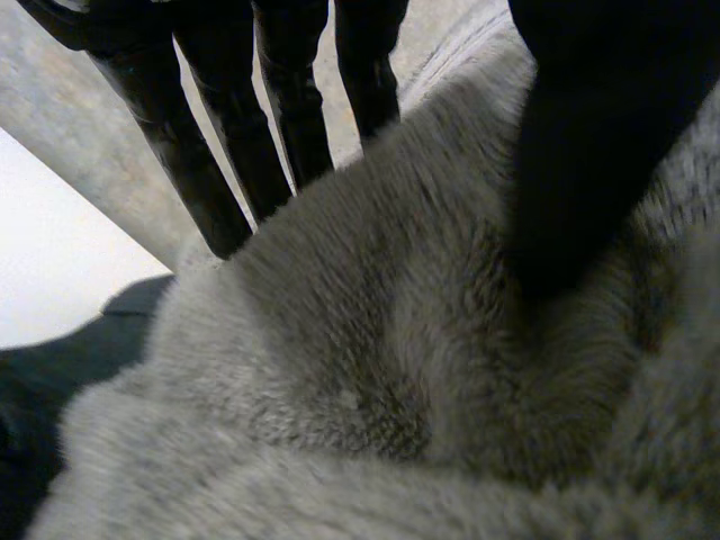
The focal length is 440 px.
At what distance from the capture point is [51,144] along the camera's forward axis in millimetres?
432

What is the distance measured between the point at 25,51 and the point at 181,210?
0.200m

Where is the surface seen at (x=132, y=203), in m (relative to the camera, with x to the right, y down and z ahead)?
(-0.236, -0.073, 0.453)

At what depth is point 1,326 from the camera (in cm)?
24.1

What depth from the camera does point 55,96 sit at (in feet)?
1.395

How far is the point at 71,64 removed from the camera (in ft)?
1.385

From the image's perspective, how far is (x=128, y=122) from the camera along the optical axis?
0.439 m

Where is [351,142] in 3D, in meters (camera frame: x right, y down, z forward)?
(-0.010, -0.142, 0.476)

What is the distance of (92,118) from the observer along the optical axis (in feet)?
1.422

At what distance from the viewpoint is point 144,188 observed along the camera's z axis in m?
0.452

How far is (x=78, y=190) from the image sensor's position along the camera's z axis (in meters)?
0.442

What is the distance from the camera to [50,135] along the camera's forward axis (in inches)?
16.95

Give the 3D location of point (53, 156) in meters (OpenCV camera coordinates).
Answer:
(-0.305, -0.116, 0.434)
